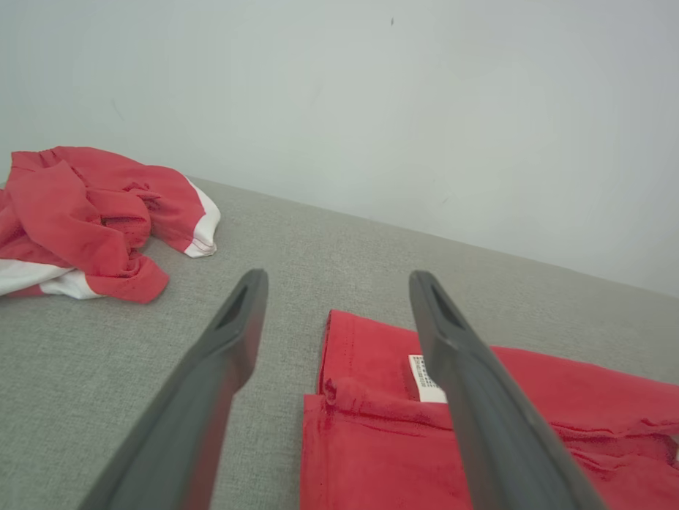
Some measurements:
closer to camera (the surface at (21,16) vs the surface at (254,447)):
surface at (254,447)
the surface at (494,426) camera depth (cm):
6.3
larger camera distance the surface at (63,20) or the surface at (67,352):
surface at (63,20)
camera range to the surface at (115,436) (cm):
16.6
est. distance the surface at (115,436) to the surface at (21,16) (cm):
66.3
